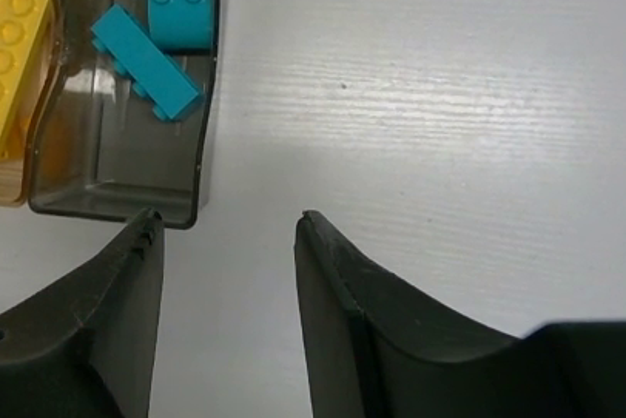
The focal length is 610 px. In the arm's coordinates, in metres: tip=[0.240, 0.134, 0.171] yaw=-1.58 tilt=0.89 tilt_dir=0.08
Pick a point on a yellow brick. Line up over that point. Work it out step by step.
Yellow brick: at (3, 54)
Going straight down, the gripper lands at: (267, 186)
Error right in the picture ≈ -0.131 m
Error up in the picture ≈ 0.070 m
Picture right, in the arm's axes = (cos(yaw), sin(yaw)) = (cos(-1.58), sin(-1.58)) = (-0.009, -1.000)
Picture up, in the arm's axes = (-sin(yaw), cos(yaw)) = (1.000, -0.009)
Move = error right × picture right + error up × picture up = -0.131 × (-0.009, -1.000) + 0.070 × (1.000, -0.009) = (0.071, 0.130) m
Goal = tip + move = (0.240, 0.134) + (0.071, 0.130) = (0.311, 0.264) m
Distance to move = √(0.071² + 0.130²) = 0.148 m
Lined up to begin with (within 0.02 m)? 0.148 ≥ 0.02, so no
